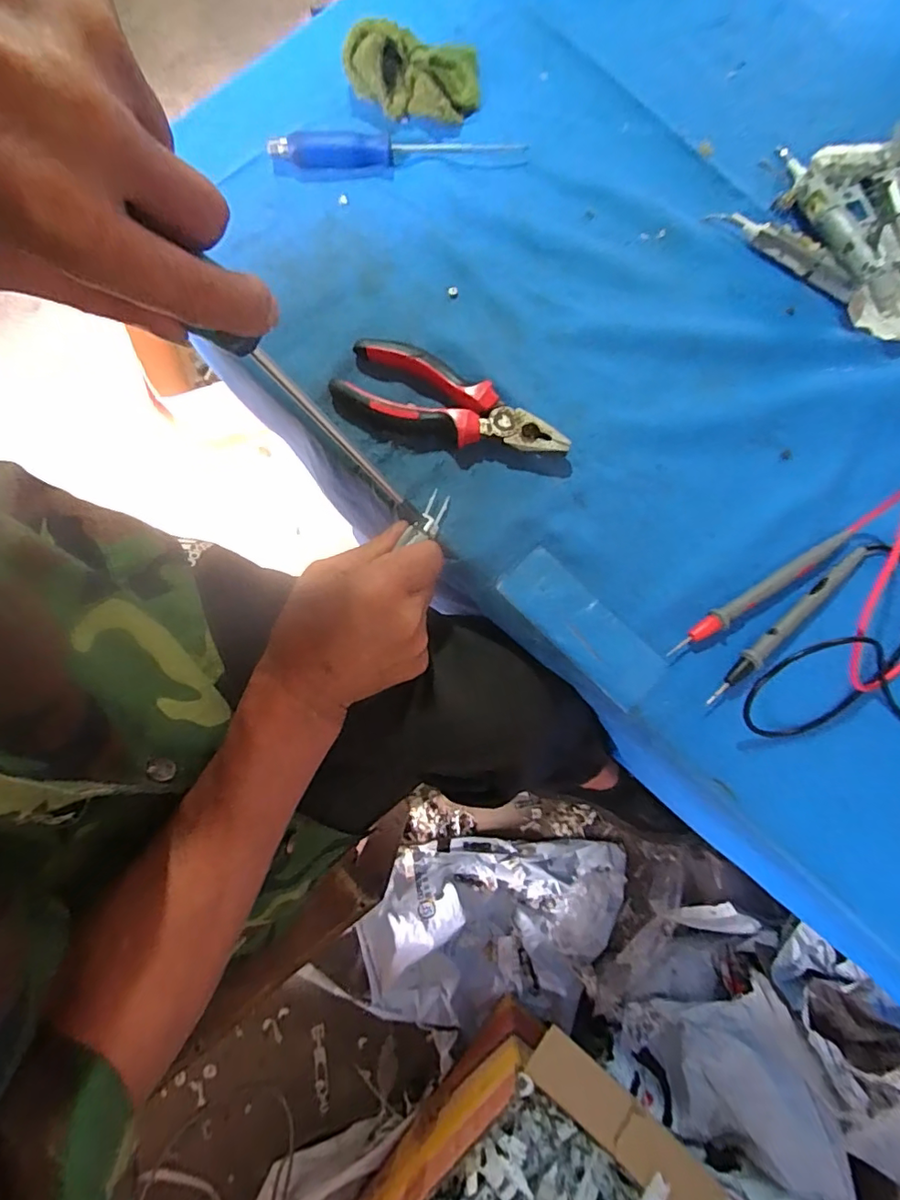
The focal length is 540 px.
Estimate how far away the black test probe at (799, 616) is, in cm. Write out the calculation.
Edges: (706, 702), (869, 548)
Actual size parallel to the image plane ≈ 14.2 cm
Apparent size = √((869 − 706)² + (702 − 548)²) = 224 px
Depth = focal length × actual size ÷ apparent size = 540 × 14.2 ÷ 224 = 34.2 cm
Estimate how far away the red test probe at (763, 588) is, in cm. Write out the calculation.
Edges: (667, 653), (853, 531)
Actual size parallel to the image plane ≈ 14.3 cm
Apparent size = √((853 − 667)² + (653 − 531)²) = 222 px
Depth = focal length × actual size ÷ apparent size = 540 × 14.3 ÷ 222 = 34.8 cm
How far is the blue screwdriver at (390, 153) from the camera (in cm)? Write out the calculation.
Edges: (267, 152), (523, 152)
Actual size parallel to the image plane ≈ 19.6 cm
Apparent size = 523 − 267 = 256 px
Depth = focal length × actual size ÷ apparent size = 540 × 19.6 ÷ 256 = 41.3 cm
